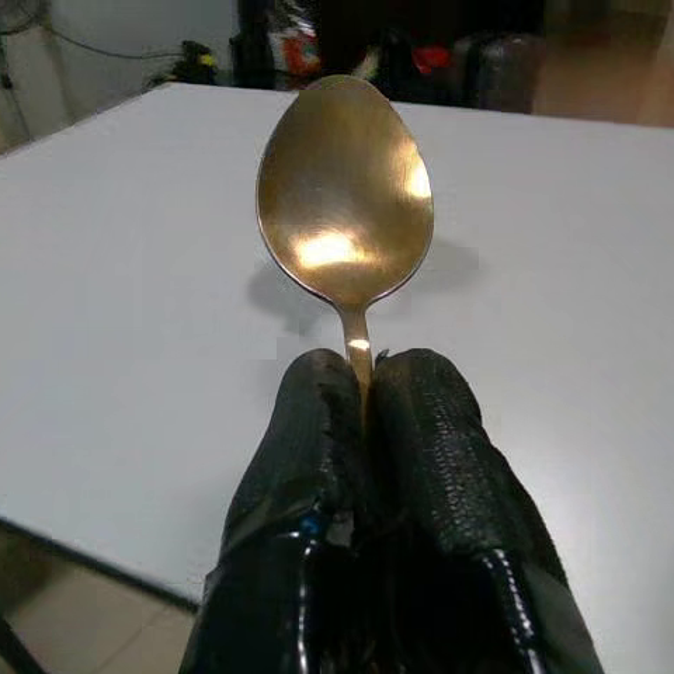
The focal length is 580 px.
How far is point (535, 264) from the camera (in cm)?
38.5
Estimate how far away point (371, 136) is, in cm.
13.1
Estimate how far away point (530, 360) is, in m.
0.311
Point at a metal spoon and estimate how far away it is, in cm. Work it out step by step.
Position in the image: (344, 207)
Edge pixels: (288, 273), (429, 185)
Apparent span = sqrt((429 - 288)^2 + (273 - 185)^2) = 166 px
Physical span ≈ 3.9 cm
Depth = focal length * physical span / apparent span = 580 * 3.9 / 166 = 13.6 cm
